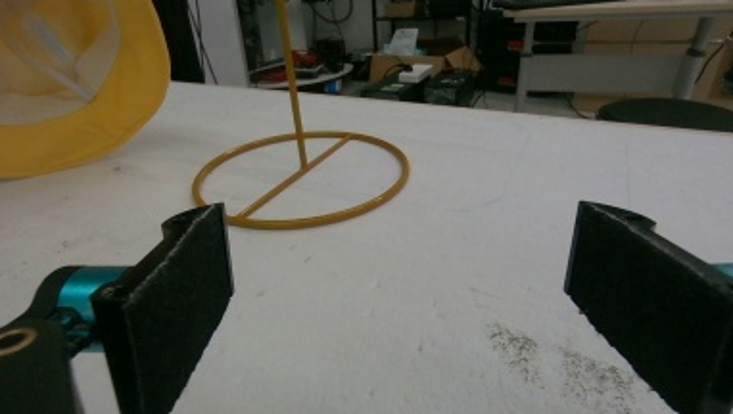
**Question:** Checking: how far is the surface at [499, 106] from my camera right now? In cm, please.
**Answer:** 227.5 cm.

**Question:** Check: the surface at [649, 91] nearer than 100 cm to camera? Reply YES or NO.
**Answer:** NO.

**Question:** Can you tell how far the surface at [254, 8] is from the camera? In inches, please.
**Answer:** 98.9 in.

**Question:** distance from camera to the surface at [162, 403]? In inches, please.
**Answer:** 2.7 in.

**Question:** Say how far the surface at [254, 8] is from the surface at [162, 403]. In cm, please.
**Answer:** 281.6 cm.

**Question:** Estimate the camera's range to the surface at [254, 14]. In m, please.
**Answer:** 2.524 m.

